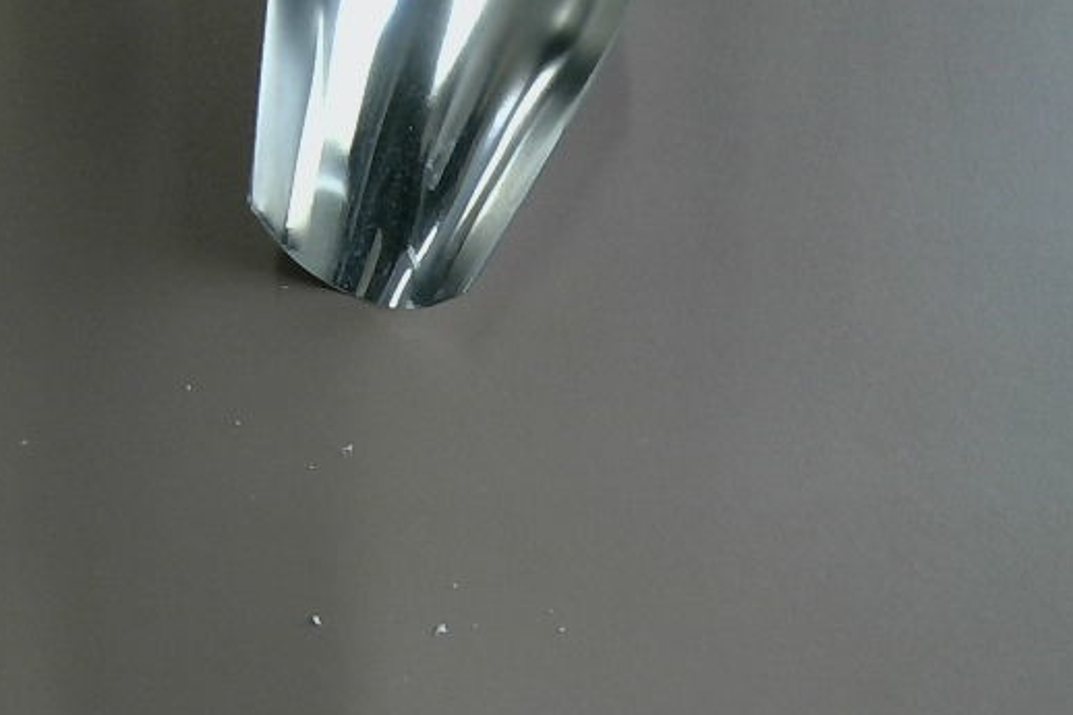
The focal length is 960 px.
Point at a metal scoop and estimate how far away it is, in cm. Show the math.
Pixel: (419, 112)
Opposite edges: (258, 103), (563, 130)
Size in the image = sqrt((563 - 258)**2 + (130 - 103)**2) = 306 px
True size ~ 8.7 cm
Distance = focal length * true size / size in the image = 960 * 8.7 / 306 = 27.3 cm
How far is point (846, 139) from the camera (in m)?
0.30
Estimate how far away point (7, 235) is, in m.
0.30
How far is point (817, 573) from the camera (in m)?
0.30
